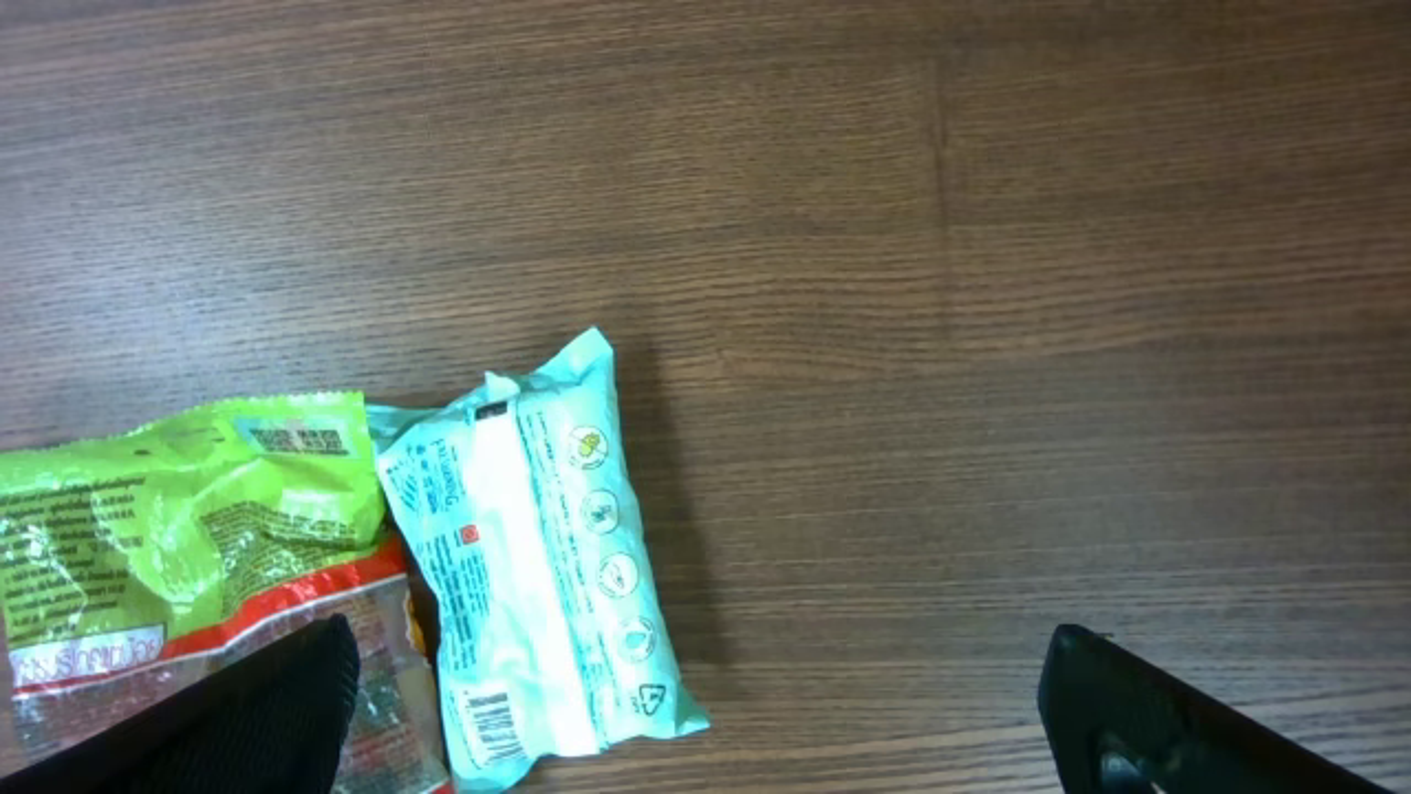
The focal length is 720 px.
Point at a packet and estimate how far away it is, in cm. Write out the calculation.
Pixel: (501, 470)
Opposite edges: (432, 589), (639, 536)
Size in the image = sqrt((639 - 432)**2 + (589 - 536)**2) = 214 px
Real size ~ 6.4 cm
Distance from the camera = focal length * real size / size in the image = 720 * 6.4 / 214 = 21.5 cm
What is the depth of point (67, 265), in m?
0.241
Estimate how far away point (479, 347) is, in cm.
23.7
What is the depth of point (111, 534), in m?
0.225
